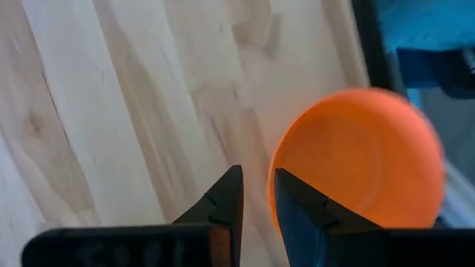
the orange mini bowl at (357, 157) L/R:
right
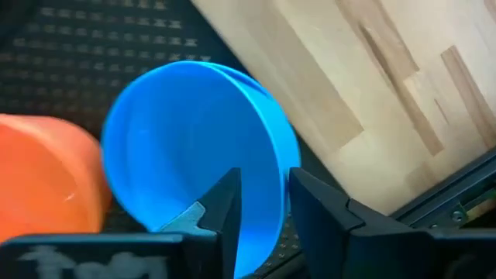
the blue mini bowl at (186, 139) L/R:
left
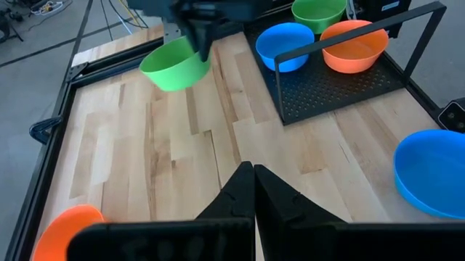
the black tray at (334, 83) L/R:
right
